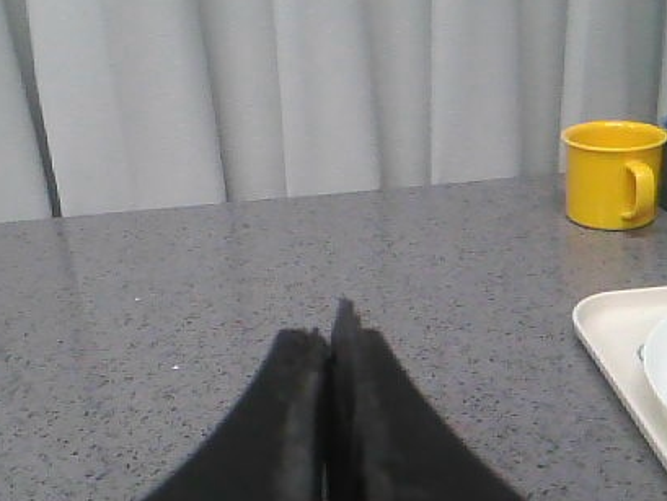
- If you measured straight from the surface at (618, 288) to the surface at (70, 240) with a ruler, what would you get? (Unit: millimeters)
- 446 millimeters
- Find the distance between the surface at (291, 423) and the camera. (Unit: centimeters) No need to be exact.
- 9 centimeters
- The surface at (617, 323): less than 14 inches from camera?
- no
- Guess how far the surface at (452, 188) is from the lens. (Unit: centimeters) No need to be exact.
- 75 centimeters
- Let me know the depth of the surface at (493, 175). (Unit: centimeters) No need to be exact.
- 76 centimeters
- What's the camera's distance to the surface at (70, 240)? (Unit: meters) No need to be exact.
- 0.69 meters
